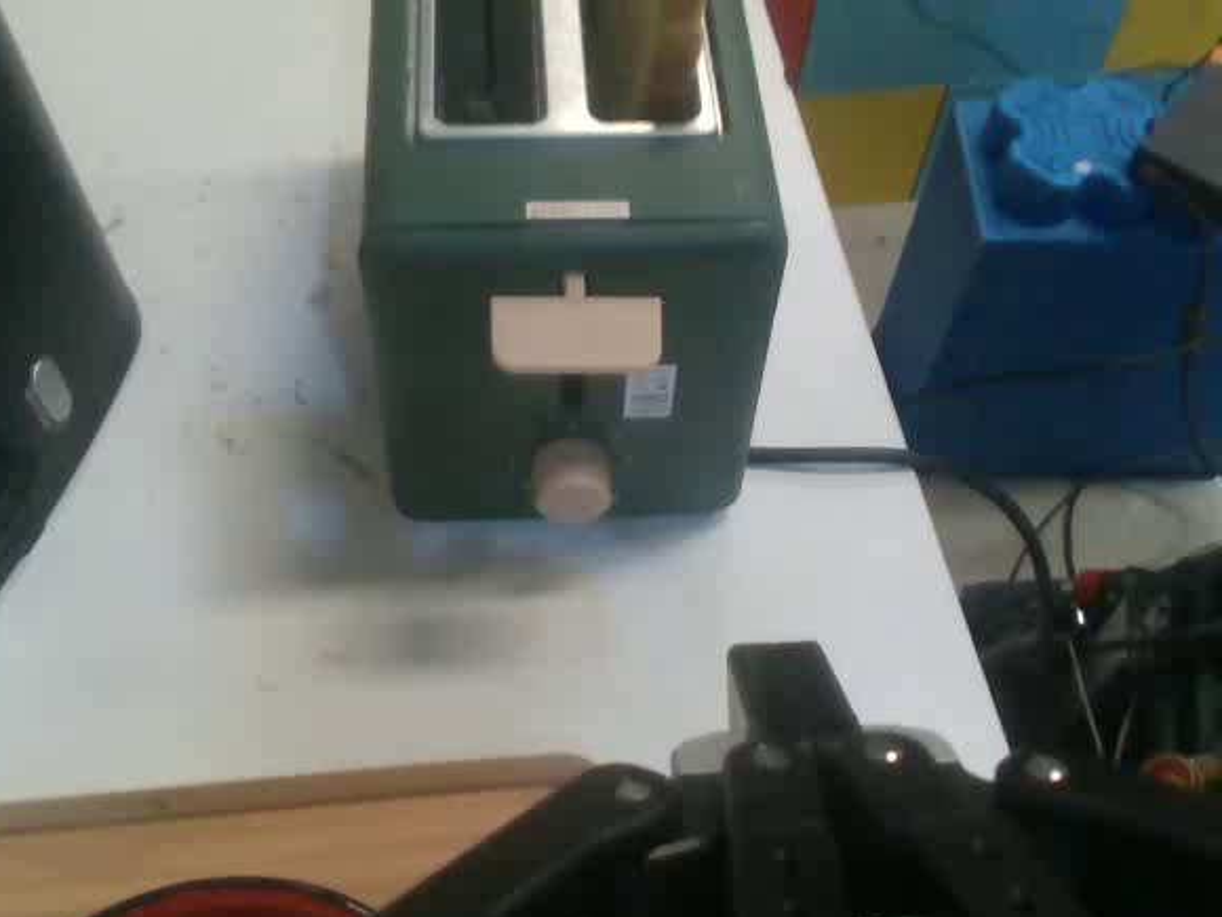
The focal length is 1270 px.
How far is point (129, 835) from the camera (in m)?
0.415
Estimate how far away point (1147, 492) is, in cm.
115.5
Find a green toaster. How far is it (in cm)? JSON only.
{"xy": [574, 264], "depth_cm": 36.7}
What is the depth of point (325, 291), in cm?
56.2
